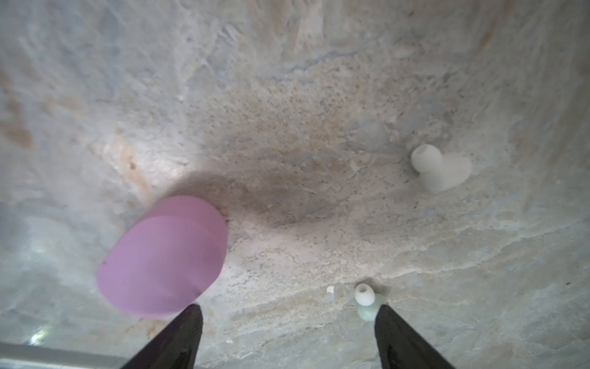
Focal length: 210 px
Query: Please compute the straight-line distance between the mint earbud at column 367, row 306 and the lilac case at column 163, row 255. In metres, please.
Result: About 0.123 m
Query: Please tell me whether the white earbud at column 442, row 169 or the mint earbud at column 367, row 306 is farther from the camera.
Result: The mint earbud
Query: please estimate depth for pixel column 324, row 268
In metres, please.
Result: About 0.131 m
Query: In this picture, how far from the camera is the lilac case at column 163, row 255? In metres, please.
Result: About 0.080 m
